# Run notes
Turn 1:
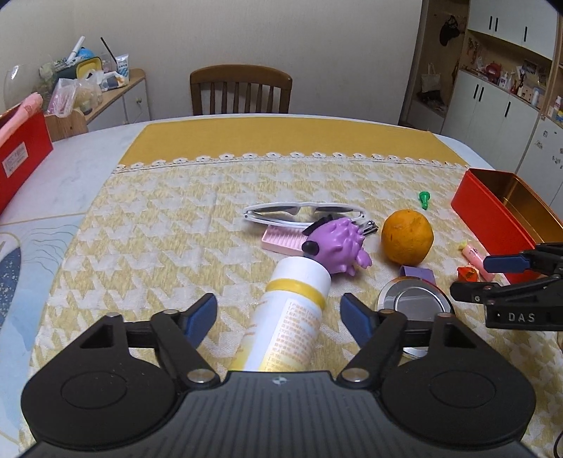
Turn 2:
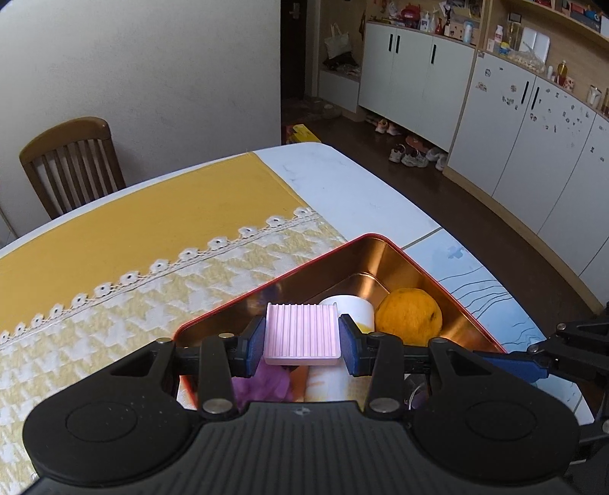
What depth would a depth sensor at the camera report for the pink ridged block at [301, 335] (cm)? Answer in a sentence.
In camera coordinates, the pink ridged block at [301, 335] has a depth of 14.6 cm.
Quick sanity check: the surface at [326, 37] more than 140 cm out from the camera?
yes
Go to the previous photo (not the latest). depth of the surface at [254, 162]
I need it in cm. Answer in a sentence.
Along the camera's viewing axis, the surface at [254, 162] is 36.7 cm out.
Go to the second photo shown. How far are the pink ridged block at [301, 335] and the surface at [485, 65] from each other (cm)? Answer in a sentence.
The pink ridged block at [301, 335] and the surface at [485, 65] are 190.3 cm apart.
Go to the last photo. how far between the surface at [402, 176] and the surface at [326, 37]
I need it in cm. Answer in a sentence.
Between the surface at [402, 176] and the surface at [326, 37], the distance is 173.0 cm.
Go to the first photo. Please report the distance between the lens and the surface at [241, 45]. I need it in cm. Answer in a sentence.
Looking through the camera, the surface at [241, 45] is about 90.8 cm away.
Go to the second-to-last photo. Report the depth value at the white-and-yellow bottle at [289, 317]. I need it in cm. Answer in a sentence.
Along the camera's viewing axis, the white-and-yellow bottle at [289, 317] is 15.2 cm out.
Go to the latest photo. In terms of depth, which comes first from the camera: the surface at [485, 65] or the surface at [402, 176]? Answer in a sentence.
Measured from the camera, the closer of the surface at [485, 65] and the surface at [402, 176] is the surface at [485, 65].
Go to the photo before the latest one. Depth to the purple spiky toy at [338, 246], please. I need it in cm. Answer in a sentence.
Seen from the camera, the purple spiky toy at [338, 246] lies at a depth of 20.3 cm.
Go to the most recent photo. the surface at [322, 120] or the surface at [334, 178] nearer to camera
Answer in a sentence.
In the comparison between the surface at [322, 120] and the surface at [334, 178], the closer to the camera is the surface at [334, 178].
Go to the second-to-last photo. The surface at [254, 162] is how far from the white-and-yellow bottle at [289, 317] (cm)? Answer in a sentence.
The Euclidean distance from the white-and-yellow bottle at [289, 317] to the surface at [254, 162] measures 26.7 cm.
